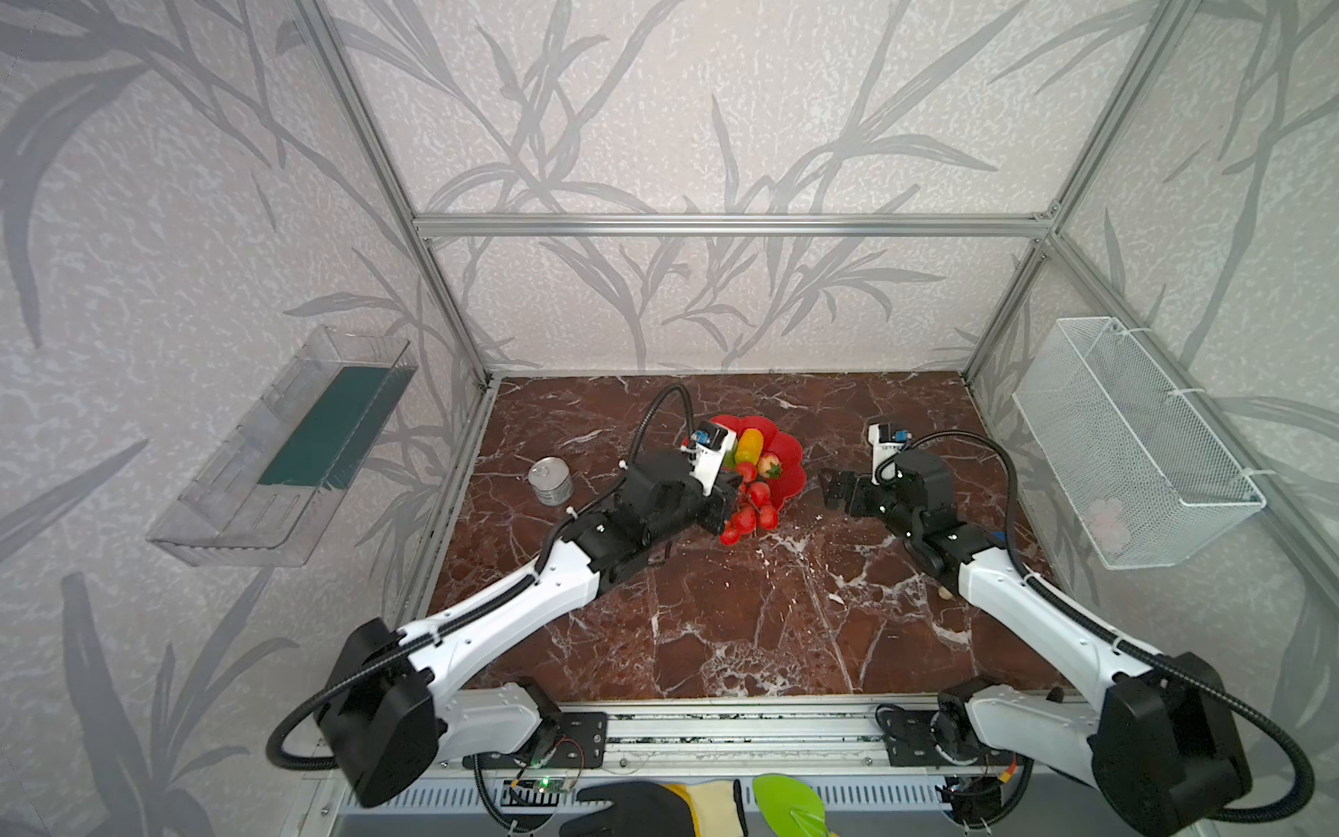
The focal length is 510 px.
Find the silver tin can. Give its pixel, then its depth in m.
(550, 478), 0.988 m
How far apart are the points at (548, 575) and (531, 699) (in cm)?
25.1
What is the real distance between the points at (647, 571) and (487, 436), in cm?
48.9
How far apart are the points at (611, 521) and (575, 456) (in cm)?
51.1
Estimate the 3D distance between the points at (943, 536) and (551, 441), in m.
0.798
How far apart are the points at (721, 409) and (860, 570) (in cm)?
45.5
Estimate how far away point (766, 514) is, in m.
0.804
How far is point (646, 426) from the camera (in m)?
0.564
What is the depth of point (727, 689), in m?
0.803
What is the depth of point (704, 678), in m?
0.816
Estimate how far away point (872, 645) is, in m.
0.847
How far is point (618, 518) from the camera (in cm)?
60.7
